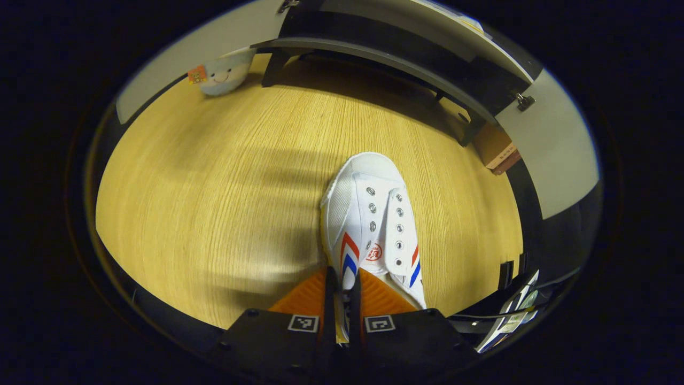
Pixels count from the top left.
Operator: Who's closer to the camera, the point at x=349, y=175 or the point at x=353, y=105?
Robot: In the comparison between the point at x=349, y=175 and the point at x=353, y=105, the closer to the camera is the point at x=349, y=175.
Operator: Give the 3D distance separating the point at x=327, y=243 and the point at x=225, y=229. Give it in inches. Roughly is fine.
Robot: The segment joining the point at x=327, y=243 and the point at x=225, y=229 has a length of 4 inches.
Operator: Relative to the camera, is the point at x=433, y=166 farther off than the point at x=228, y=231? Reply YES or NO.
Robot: YES.
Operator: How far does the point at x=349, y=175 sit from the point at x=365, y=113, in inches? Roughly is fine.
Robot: The direct distance between the point at x=365, y=113 and the point at x=349, y=175 works out to 7 inches.
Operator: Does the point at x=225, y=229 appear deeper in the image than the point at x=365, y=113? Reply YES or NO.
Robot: NO.
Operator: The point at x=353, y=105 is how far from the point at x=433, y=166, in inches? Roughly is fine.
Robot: In the real scene, the point at x=433, y=166 and the point at x=353, y=105 are separated by 7 inches, point to point.
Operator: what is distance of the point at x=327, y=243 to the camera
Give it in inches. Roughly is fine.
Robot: Relative to the camera, the point at x=327, y=243 sits at a depth of 5 inches.
